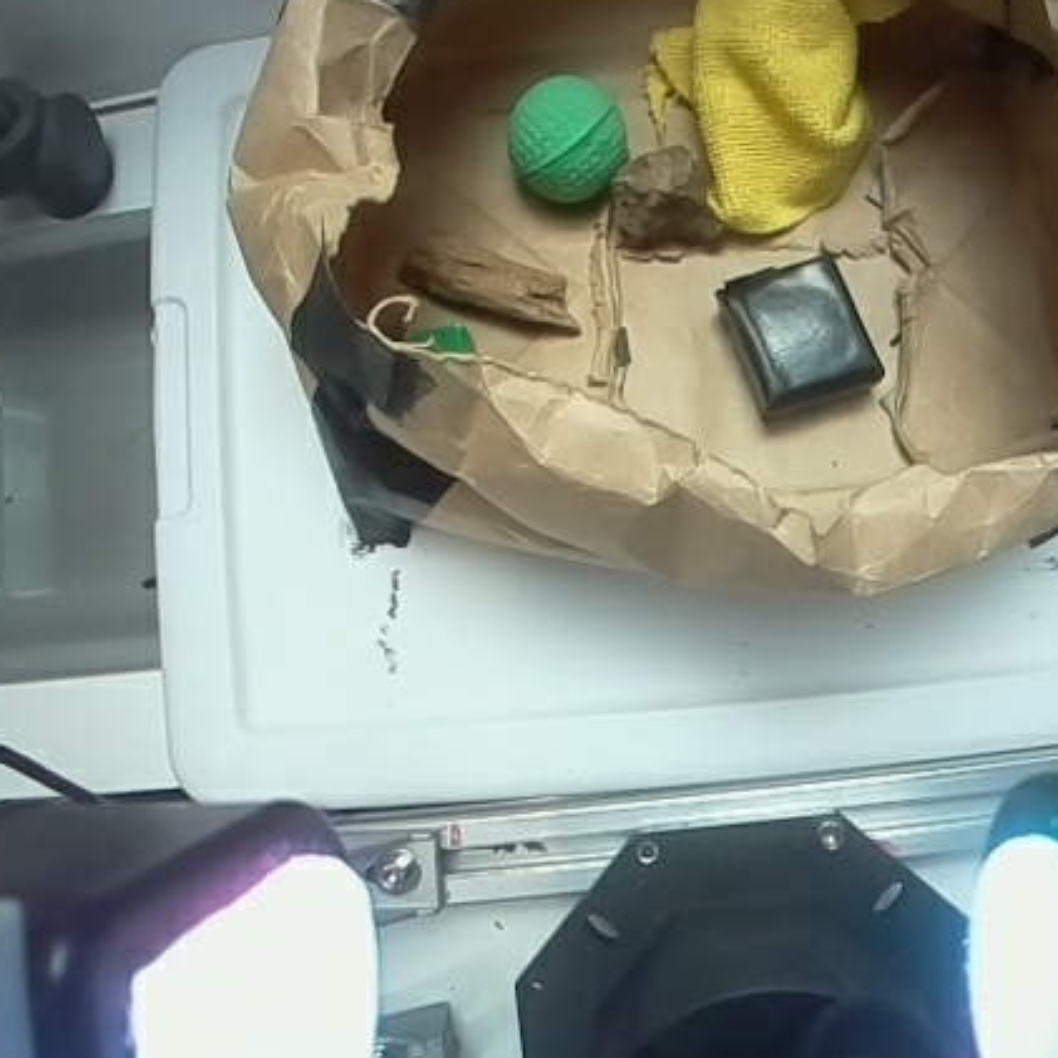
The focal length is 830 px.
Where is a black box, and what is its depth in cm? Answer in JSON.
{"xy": [802, 332], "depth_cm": 26.6}
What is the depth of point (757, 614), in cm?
27.5
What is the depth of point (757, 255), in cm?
29.0
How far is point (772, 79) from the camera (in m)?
0.257
